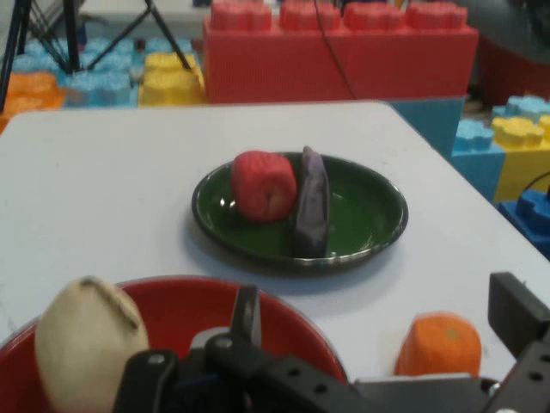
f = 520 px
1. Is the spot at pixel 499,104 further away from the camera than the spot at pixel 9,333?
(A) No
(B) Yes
(B) Yes
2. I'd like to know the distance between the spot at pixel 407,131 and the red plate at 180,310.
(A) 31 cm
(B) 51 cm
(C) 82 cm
(B) 51 cm
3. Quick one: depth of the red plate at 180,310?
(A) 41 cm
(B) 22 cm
(A) 41 cm
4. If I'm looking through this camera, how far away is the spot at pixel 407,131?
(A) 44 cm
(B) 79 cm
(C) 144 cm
(B) 79 cm
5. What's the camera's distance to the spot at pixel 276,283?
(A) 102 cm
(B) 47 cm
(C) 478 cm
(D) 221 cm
(B) 47 cm
